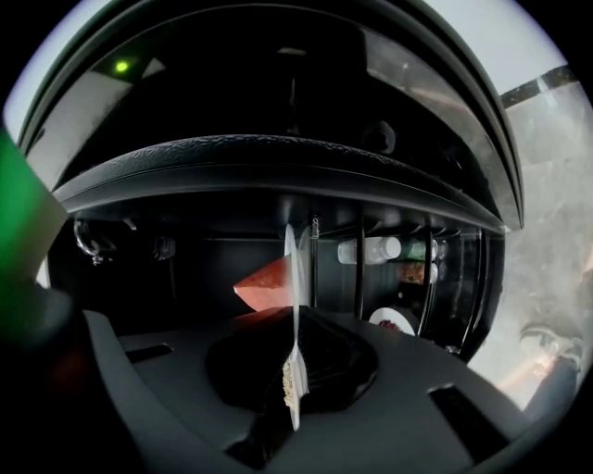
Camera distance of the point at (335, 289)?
14.9 inches.
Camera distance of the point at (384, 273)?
15.8 inches.
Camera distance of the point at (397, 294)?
16.3 inches.
